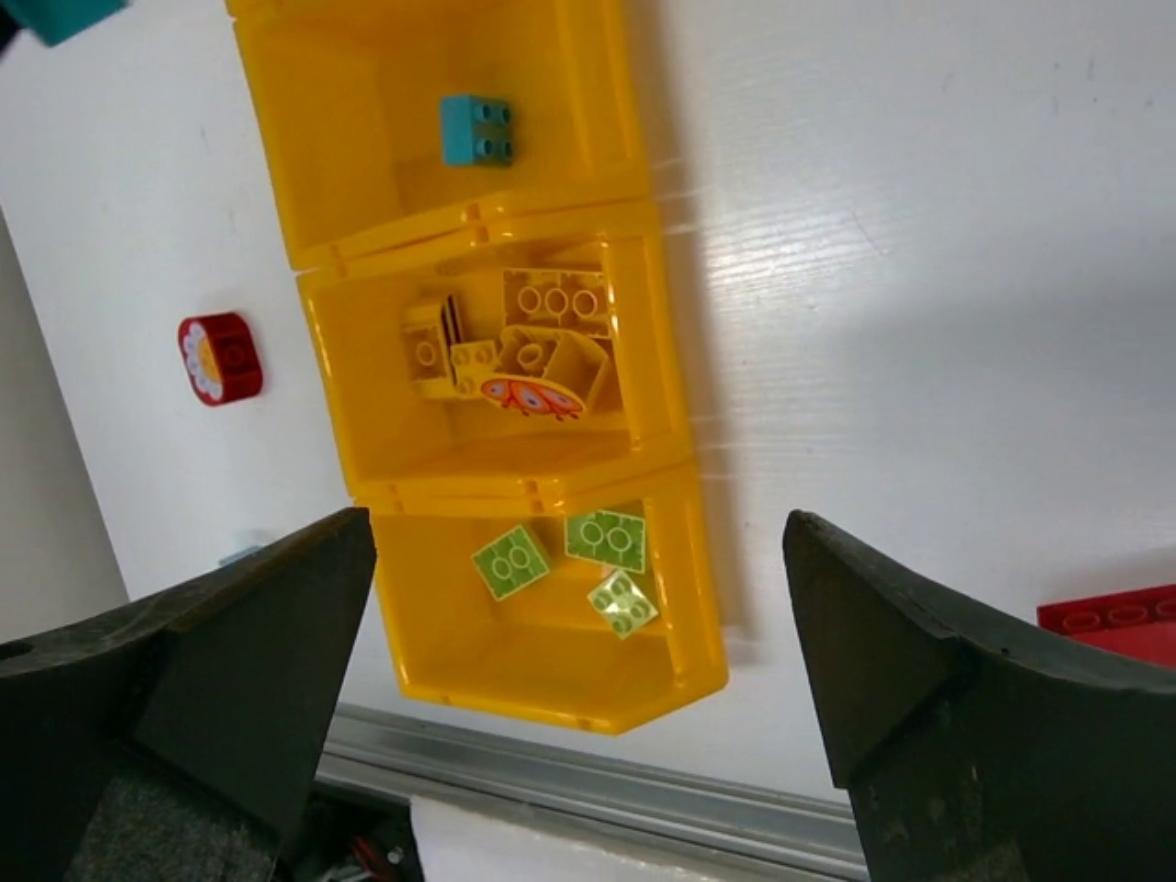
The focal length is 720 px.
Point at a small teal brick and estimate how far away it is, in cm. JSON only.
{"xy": [474, 131], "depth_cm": 34.5}
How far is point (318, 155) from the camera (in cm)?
36.7
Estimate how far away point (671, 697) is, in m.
0.351
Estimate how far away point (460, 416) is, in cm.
43.3
